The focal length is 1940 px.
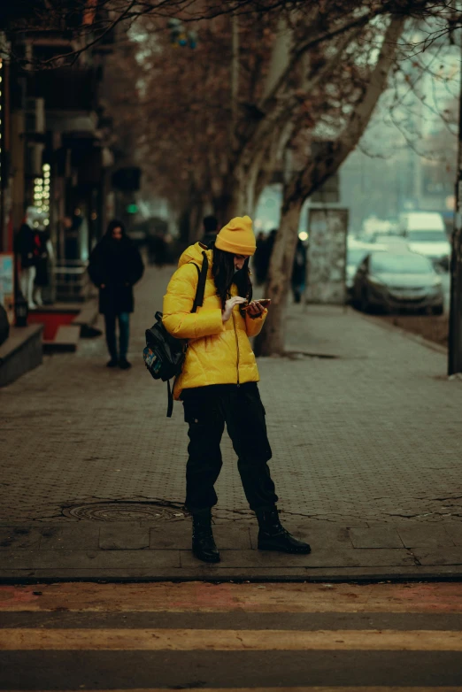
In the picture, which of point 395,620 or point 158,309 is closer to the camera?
point 395,620

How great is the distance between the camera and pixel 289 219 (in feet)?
85.6

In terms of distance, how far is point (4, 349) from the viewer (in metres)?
20.8

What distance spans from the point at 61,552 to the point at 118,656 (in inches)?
98.0

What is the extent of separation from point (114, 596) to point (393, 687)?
225cm

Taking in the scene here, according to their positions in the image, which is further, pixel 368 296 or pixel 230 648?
pixel 368 296

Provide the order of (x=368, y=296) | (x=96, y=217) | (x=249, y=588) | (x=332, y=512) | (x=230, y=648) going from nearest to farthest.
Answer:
1. (x=230, y=648)
2. (x=249, y=588)
3. (x=332, y=512)
4. (x=368, y=296)
5. (x=96, y=217)

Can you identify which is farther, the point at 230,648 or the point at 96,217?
the point at 96,217

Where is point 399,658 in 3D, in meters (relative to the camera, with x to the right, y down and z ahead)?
(0.67, 1.24, 7.73)

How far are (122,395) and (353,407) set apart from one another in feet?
8.37

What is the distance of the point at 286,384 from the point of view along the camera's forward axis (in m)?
21.2

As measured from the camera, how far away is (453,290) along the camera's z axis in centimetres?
2190

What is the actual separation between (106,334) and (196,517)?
520 inches

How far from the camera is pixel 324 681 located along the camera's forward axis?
24.0 feet

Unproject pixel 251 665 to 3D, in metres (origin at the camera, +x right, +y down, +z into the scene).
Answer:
(0.08, 1.25, 7.62)

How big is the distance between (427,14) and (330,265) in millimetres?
26011

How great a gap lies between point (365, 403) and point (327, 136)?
28.9 meters

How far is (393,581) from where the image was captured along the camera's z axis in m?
9.66

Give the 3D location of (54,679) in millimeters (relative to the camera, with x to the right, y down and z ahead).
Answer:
(-668, 1261, 7356)

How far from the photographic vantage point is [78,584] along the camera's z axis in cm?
949

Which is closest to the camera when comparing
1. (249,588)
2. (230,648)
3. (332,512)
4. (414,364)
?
(230,648)

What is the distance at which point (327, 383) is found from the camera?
21387 mm

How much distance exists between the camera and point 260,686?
724cm
